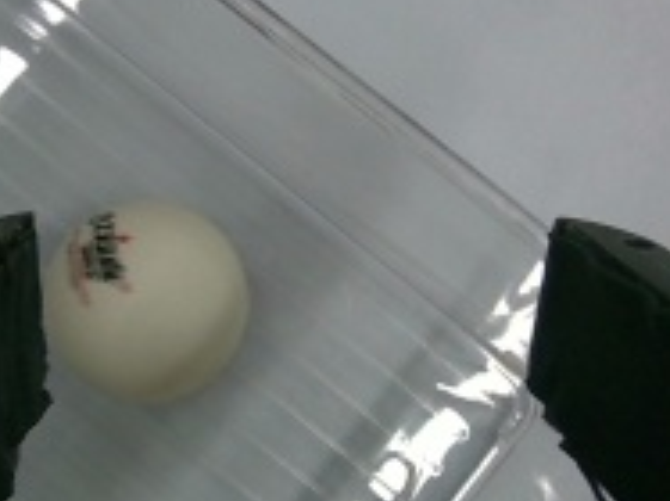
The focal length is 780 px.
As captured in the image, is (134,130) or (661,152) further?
(661,152)

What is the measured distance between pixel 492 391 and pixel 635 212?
2.17 inches

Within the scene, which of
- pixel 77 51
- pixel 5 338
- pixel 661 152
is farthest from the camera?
pixel 661 152

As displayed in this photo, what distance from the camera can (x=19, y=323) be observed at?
0.293ft

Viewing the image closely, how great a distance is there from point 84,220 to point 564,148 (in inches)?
4.52

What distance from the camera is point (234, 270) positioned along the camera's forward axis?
157 mm

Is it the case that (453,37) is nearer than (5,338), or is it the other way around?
(5,338)

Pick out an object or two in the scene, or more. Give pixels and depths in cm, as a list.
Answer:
- printed ball (148, 302): 14.6 cm

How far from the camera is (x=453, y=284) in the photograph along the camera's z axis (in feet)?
0.618

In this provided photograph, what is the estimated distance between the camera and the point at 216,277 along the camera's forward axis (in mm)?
152

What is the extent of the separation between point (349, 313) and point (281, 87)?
0.055m

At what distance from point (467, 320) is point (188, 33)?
94 mm

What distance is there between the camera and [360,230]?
18.4cm

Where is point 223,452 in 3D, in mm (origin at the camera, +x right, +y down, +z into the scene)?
(-26, 47, 178)

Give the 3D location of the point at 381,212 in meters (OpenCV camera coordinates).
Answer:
(0.010, -0.009, 0.186)

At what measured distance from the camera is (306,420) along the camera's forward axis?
0.182 meters

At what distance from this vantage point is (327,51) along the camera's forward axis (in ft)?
0.604

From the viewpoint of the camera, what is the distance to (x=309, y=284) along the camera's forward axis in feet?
0.598
